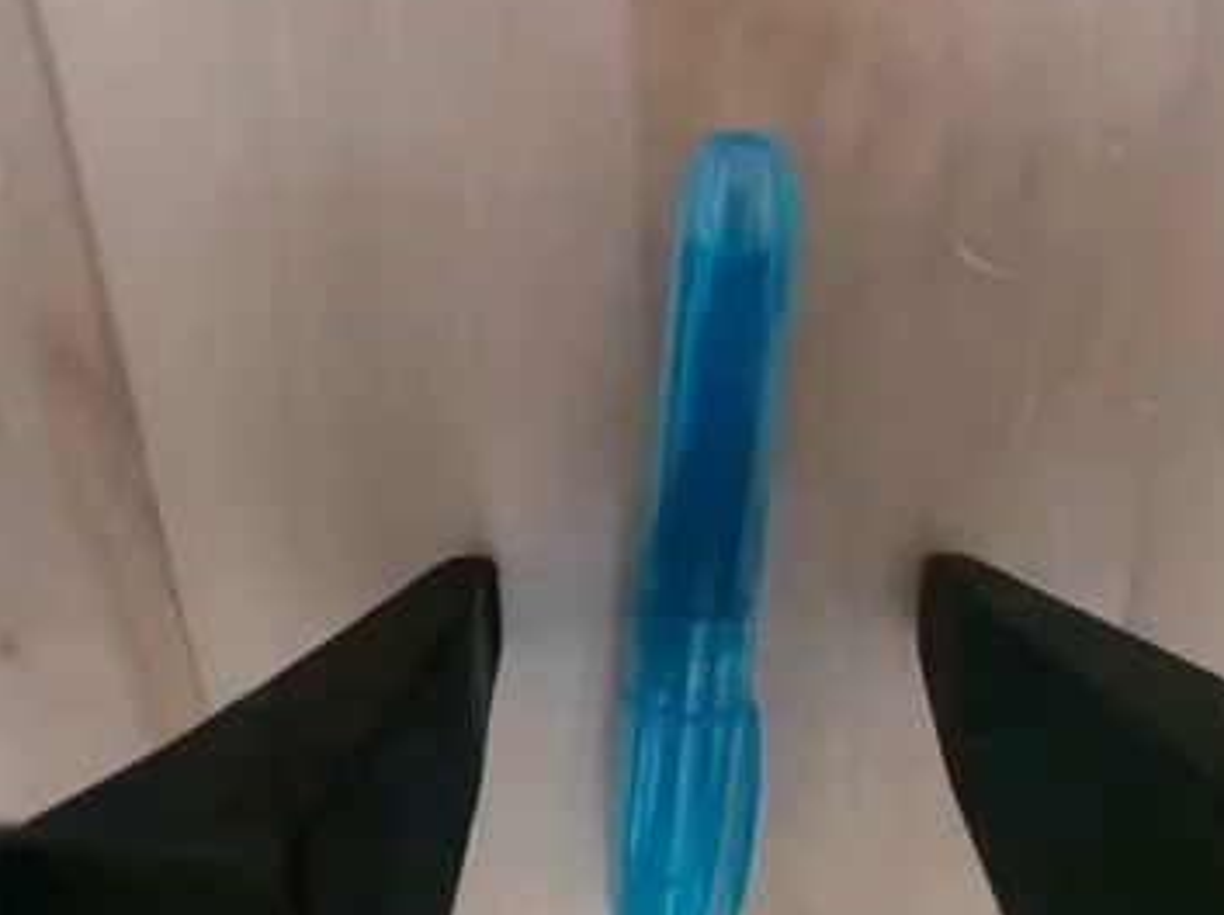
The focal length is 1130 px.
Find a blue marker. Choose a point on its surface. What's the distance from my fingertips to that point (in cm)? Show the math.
Where the fingertips would meet: at (717, 616), depth ~ 11.0 cm
Blue marker: at (684, 847), depth ~ 10.9 cm
Forward = object depth - fingertip depth = 10.9 - 11.0 = -0.1 cm
Right of the fingertips ~ -0.3 cm
Down from the fingertips ~ 2.2 cm
Total distance = sqrt(forward**2 + right**2 + down**2) = sqrt((-0.1)**2 + (-0.3)**2 + 2.2**2) = 2.2 cm
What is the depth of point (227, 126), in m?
0.09
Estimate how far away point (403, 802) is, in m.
0.08
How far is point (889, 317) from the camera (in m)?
0.10
